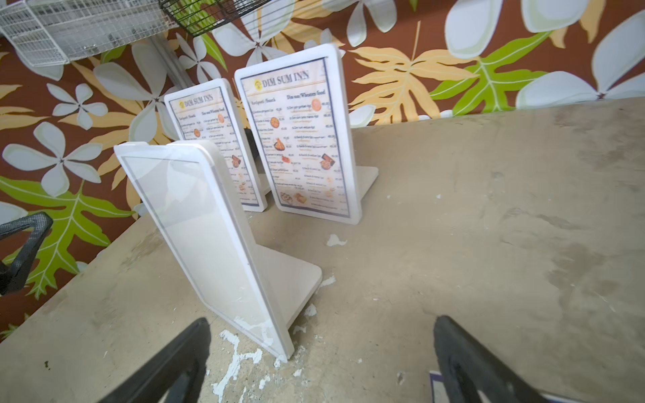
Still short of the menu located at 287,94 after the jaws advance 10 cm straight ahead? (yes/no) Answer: yes
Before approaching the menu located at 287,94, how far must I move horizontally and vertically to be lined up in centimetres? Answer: left 4.6 cm; up 7.2 cm
